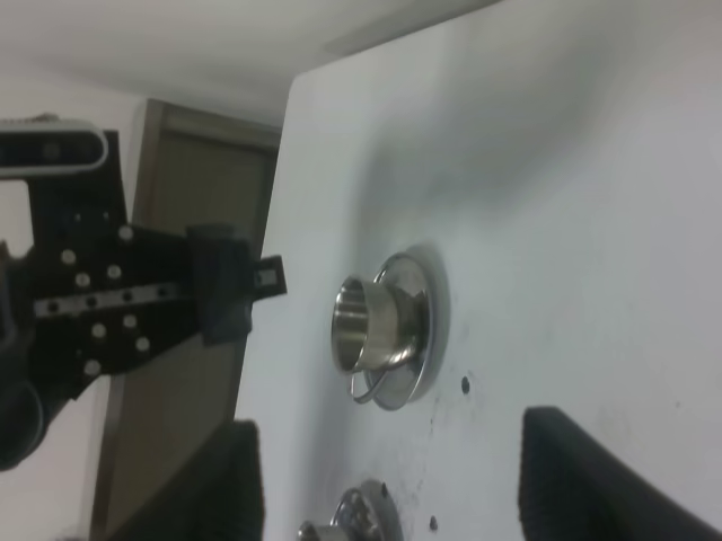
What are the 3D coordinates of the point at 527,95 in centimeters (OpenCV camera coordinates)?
(8.3, -8.9, 33.9)

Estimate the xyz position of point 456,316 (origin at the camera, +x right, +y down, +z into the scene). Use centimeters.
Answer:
(5.3, 2.3, 37.1)

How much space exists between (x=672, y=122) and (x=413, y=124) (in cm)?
23.9

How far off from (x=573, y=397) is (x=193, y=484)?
8.22 inches

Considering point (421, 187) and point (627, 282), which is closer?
point (627, 282)

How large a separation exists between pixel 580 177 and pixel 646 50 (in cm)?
5.5

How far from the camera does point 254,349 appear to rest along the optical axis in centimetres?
81.4

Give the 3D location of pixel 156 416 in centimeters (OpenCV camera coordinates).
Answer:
(-27.0, 18.8, 90.9)

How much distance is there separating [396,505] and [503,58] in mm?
261

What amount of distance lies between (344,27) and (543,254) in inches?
13.72

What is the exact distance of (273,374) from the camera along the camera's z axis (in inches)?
27.98

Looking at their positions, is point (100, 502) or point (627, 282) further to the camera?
point (100, 502)

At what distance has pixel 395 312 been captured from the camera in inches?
15.60

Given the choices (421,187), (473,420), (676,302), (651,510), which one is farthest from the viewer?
(421,187)

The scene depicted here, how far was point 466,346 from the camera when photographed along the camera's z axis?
1.166ft

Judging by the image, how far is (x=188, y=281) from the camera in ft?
0.97

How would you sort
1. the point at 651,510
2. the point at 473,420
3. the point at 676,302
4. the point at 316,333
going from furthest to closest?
the point at 316,333, the point at 473,420, the point at 676,302, the point at 651,510

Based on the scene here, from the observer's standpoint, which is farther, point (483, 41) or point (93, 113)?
point (93, 113)

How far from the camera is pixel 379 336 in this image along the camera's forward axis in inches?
15.63

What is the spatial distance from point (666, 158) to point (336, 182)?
39.0cm

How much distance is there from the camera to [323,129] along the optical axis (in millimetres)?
684

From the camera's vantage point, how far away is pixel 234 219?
93.2cm

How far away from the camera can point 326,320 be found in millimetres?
578
